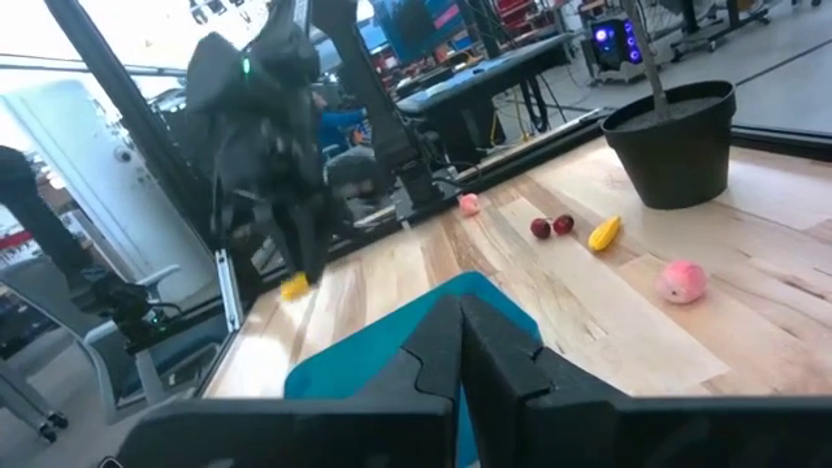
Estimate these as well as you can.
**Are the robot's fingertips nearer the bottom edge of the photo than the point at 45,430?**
No.

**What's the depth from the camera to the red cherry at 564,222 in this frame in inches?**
It's 19.3 inches away.

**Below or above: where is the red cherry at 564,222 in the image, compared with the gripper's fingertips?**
In the image, the red cherry at 564,222 is above the gripper's fingertips.

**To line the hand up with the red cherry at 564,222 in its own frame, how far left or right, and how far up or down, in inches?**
Move the gripper 6.3 inches right and 4.0 inches down.

